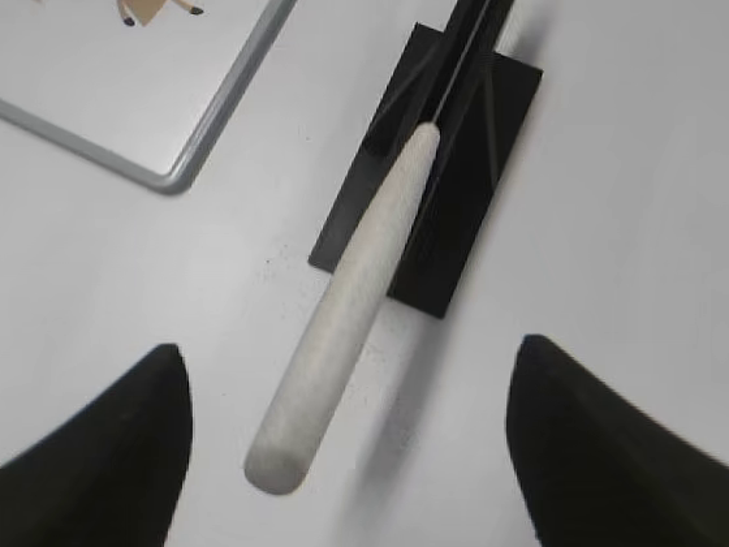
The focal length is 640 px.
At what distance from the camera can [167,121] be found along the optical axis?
1.163 ft

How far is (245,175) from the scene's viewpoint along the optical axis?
356 millimetres

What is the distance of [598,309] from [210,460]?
8.48 inches

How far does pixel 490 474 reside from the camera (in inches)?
12.82

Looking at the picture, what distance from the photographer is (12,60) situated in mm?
362

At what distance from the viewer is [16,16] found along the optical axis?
1.204 ft

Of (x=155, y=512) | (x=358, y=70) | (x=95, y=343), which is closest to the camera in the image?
(x=155, y=512)

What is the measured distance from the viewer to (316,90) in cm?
36.6

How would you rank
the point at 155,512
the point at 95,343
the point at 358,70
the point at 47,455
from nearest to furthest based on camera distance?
1. the point at 47,455
2. the point at 155,512
3. the point at 95,343
4. the point at 358,70

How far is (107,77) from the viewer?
0.360 meters

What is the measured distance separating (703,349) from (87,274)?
32.7 cm

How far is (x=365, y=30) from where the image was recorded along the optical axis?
0.372 metres

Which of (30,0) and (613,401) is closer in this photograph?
(613,401)

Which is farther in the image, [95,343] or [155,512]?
[95,343]

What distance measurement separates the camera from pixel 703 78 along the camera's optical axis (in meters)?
0.365

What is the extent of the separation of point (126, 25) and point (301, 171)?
133 millimetres

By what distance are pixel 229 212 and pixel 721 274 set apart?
0.872ft

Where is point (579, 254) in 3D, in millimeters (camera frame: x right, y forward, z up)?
(116, 346, 10)

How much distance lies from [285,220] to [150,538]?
0.849ft

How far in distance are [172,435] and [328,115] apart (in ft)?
0.915

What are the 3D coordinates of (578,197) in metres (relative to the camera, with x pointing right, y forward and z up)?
(0.117, 0.352, 0.042)

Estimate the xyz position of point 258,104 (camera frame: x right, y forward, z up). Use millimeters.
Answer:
(-61, 365, 97)

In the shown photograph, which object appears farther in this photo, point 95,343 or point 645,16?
point 645,16
